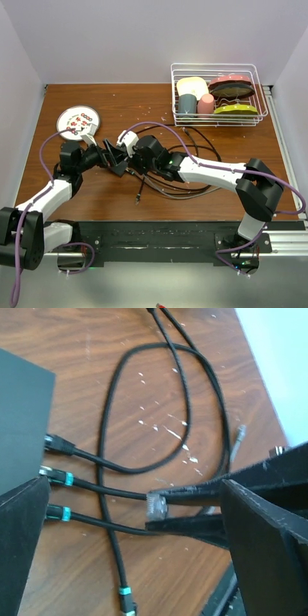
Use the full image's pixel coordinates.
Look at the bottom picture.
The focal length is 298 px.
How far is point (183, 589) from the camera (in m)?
0.341
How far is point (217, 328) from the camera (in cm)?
60.7
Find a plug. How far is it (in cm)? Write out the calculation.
Position in the image: (157, 506)
Edge pixels: (157, 493), (157, 520)
Size in the image = 520 − 493 = 27 px
True size ≈ 1.5 cm
Distance = focal length × true size ÷ size in the image = 298 × 1.5 ÷ 27 = 16.6 cm
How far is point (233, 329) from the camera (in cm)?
67.4
